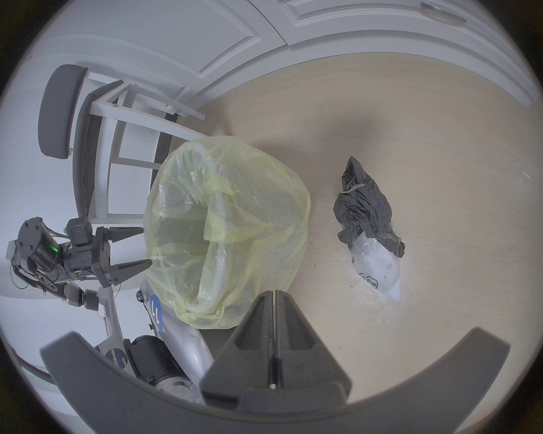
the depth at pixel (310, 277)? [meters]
0.319m.
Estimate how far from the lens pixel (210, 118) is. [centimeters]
56.9cm.
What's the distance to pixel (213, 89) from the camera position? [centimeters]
48.9cm.
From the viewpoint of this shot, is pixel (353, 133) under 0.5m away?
Yes.
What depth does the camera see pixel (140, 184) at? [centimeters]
78.1cm.
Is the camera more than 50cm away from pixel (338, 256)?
No.
